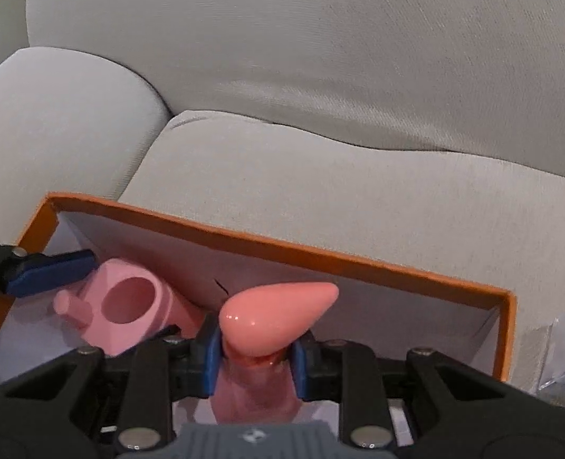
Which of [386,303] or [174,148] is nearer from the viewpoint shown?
[386,303]

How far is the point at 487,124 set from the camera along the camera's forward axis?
0.945 ft

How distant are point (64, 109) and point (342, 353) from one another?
1.220 ft

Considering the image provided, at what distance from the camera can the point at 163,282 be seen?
18.5 cm

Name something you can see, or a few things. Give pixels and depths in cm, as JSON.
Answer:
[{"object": "pink cone", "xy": [277, 307], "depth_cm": 10.6}]

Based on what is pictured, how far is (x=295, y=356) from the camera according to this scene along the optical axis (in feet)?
0.339

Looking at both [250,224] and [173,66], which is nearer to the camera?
[250,224]

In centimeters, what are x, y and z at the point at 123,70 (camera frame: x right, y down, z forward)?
(-17.7, -17.8, 39.1)

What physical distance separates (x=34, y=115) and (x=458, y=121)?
395 mm

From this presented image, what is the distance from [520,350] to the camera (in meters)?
0.203

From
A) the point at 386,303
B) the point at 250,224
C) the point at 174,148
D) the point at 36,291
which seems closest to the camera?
the point at 386,303

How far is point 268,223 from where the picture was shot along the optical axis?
0.292 meters

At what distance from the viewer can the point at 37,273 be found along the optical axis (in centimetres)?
15.6

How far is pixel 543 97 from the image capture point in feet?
0.823

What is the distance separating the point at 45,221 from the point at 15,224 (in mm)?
153

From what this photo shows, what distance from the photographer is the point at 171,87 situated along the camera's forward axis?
394 millimetres

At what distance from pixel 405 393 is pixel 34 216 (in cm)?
17.7

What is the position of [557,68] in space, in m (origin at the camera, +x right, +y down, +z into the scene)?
(0.214, -0.123, 0.231)
